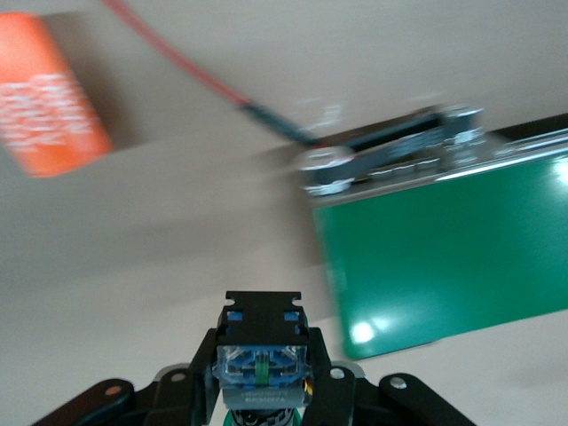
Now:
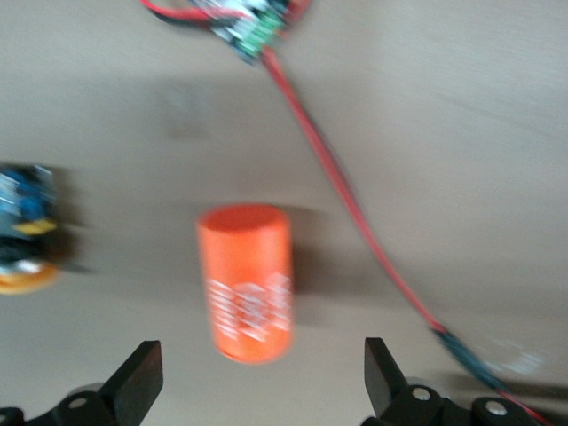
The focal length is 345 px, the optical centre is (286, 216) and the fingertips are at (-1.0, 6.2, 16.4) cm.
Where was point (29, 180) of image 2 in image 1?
out of view
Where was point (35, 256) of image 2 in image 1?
out of view
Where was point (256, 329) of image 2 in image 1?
[49, 134]
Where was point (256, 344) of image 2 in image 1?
[56, 150]
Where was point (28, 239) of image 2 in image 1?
out of view
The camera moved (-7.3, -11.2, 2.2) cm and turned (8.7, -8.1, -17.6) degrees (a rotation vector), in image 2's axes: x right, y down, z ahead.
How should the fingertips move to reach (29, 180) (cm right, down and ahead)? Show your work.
Same point in image 1: out of view, so can't triangulate
Depth by eye ≈ 21.0 cm
Right of the camera ≈ -15.8 cm
Down from the camera ≈ -2.2 cm
From the fingertips = (right, down, depth) - fingertips = (-15.8, -2.2, 21.0) - (-1.0, 6.2, 16.4) = (-14.8, -8.4, 4.6) cm
If I closed now, would that point be between the fingertips? no
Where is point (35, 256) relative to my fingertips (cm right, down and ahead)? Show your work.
Same point in image 1: out of view, so can't triangulate
Depth by eye ≈ 22.3 cm
Right of the camera ≈ -16.4 cm
Down from the camera ≈ 2.6 cm
From the fingertips = (right, down, depth) - fingertips = (-16.4, 2.6, 22.3) - (-1.0, 6.2, 16.4) = (-15.4, -3.6, 5.9) cm
If I closed now, would that point be between the fingertips? no
